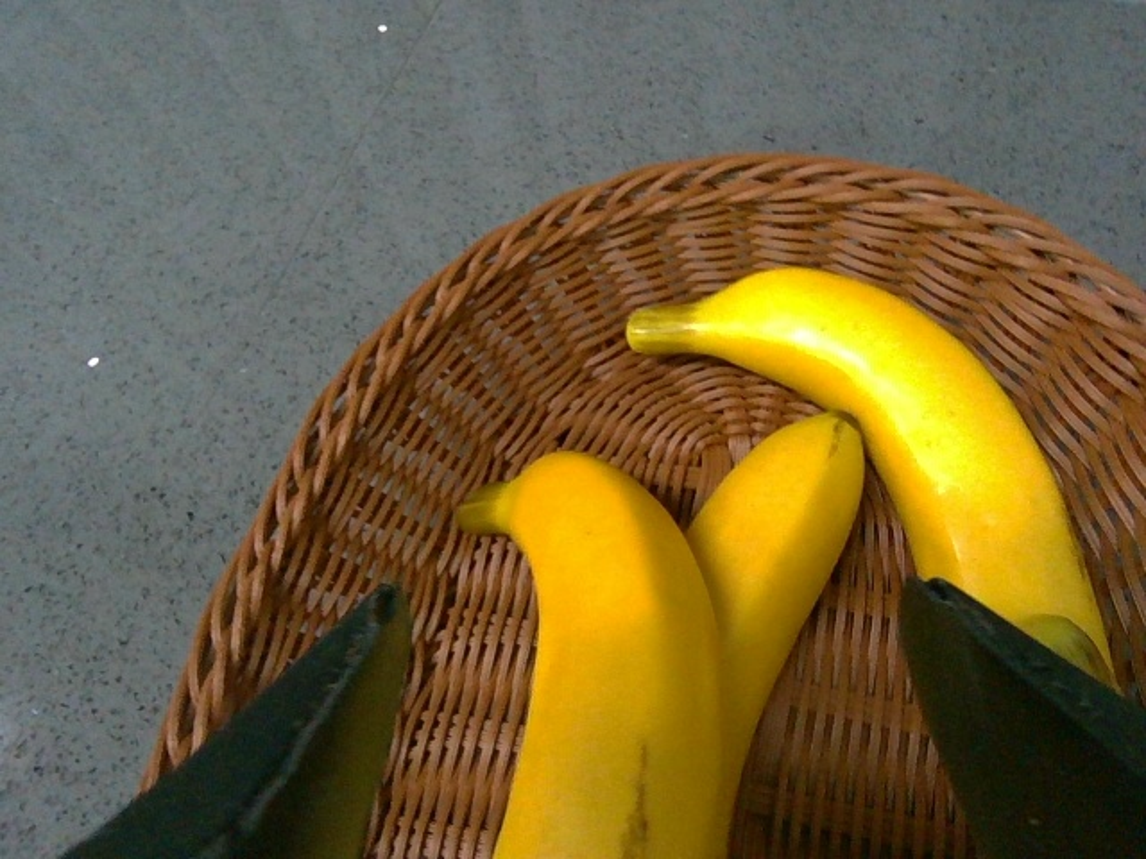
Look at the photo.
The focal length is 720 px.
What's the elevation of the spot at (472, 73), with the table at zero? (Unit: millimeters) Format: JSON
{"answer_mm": 0}

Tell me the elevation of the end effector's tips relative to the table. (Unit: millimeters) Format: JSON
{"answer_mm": 134}

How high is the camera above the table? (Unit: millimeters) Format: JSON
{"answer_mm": 233}

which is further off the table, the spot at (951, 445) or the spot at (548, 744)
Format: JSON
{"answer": "spot at (548, 744)"}

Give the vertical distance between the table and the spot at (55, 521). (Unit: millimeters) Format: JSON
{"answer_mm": 0}

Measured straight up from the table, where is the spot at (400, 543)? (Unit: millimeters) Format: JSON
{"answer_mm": 29}

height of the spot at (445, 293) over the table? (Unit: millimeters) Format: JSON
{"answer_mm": 63}

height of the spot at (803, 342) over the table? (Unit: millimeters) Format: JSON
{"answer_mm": 40}

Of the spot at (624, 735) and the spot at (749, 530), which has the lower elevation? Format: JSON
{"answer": "spot at (749, 530)"}

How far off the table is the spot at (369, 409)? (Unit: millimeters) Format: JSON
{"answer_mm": 60}

